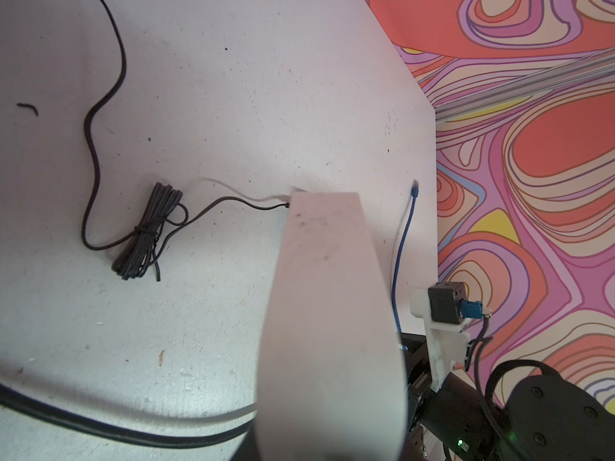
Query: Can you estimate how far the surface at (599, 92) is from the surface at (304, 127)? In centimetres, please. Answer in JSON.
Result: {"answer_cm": 72.4}
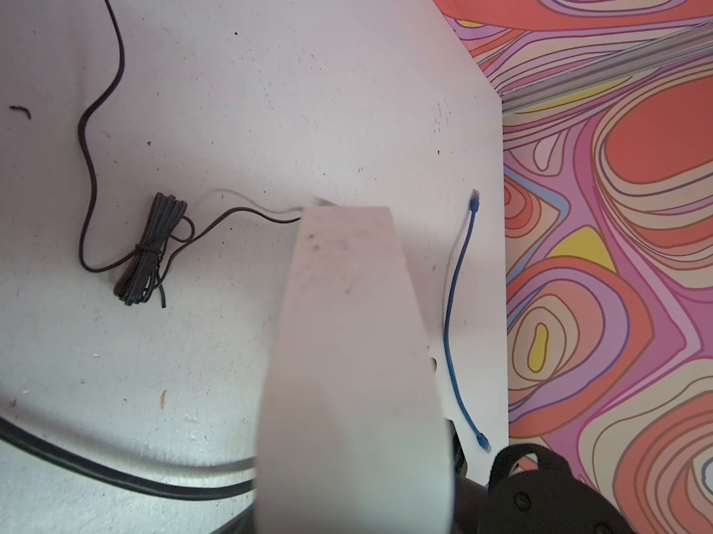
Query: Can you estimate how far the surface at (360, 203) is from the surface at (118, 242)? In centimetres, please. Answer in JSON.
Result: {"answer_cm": 22.3}
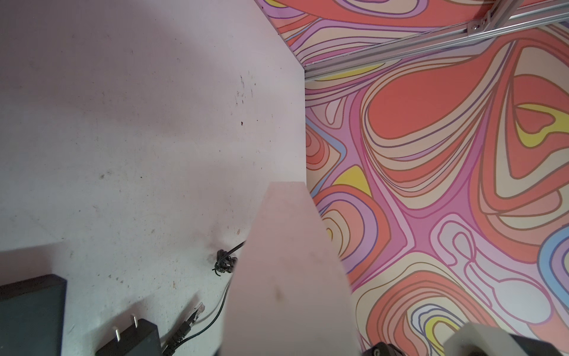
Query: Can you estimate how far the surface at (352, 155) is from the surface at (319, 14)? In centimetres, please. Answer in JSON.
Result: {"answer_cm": 34.8}
